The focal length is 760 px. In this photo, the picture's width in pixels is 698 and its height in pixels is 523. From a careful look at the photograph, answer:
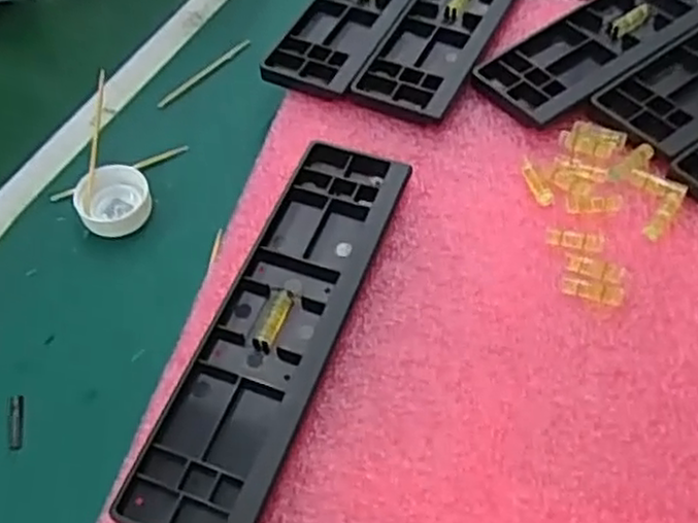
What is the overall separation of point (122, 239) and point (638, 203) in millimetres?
206

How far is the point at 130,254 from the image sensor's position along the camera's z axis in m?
0.312

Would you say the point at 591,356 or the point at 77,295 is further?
the point at 77,295

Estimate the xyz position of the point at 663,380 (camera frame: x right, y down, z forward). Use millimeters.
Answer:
(101, 38, 249)

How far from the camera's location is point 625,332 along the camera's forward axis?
0.850 feet

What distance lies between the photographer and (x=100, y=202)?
0.319 meters

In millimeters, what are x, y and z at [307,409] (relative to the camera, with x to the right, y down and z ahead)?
(-13, 48, 245)

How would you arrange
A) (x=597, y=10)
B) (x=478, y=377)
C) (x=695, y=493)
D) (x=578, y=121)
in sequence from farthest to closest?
(x=597, y=10) > (x=578, y=121) > (x=478, y=377) > (x=695, y=493)

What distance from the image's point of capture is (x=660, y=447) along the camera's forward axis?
9.24 inches

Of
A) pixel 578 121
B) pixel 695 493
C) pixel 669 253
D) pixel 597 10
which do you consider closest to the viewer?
pixel 695 493

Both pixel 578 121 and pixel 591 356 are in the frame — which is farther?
pixel 578 121

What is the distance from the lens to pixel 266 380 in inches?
9.74

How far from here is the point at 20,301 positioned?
0.295 meters

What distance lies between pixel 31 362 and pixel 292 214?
0.114 metres

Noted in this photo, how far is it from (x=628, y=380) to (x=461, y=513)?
0.235ft

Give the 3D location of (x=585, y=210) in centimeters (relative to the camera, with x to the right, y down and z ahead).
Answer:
(8.8, -1.9, 28.8)

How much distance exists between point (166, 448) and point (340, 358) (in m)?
0.064

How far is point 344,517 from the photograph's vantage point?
0.738ft

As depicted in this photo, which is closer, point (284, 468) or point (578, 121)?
point (284, 468)

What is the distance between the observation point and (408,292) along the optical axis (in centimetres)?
27.1

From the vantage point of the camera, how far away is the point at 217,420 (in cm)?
23.8

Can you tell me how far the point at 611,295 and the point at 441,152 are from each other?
89 millimetres

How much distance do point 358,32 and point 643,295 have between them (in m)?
0.175
